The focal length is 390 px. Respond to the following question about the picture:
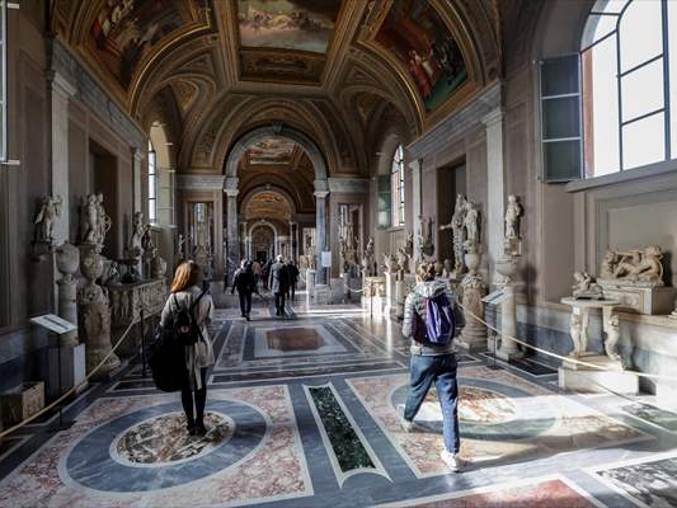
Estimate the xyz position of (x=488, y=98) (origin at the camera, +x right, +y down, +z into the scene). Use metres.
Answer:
(3.16, -3.28, 8.21)

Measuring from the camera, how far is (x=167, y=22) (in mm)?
9057

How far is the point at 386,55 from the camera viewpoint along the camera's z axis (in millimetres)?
11078

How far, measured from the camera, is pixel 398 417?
442cm

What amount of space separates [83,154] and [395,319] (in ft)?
27.8

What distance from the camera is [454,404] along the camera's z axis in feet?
10.9

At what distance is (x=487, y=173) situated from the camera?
8.68 meters

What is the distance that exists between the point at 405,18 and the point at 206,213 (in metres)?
10.7

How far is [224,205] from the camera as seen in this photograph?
1663 centimetres

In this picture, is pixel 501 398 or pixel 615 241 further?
pixel 615 241

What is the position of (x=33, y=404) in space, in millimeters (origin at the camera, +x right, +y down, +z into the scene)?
(-3582, 1769, 4435)

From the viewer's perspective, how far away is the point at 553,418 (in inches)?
172

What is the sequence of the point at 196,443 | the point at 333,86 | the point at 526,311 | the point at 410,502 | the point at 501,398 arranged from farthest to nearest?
the point at 333,86 > the point at 526,311 > the point at 501,398 > the point at 196,443 > the point at 410,502

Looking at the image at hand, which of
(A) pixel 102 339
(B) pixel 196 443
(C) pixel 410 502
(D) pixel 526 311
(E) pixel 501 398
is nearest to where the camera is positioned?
(C) pixel 410 502

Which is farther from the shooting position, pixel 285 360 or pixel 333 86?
pixel 333 86

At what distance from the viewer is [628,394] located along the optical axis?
17.0 ft

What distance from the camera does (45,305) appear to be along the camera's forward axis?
5496 mm

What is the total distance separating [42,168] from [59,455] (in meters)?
4.16

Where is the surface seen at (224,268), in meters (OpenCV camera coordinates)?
(-4.82, 0.62, 16.10)

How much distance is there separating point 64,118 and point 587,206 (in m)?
8.96

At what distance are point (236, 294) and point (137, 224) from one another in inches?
299

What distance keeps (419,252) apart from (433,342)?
8821 millimetres

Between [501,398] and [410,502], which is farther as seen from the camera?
[501,398]
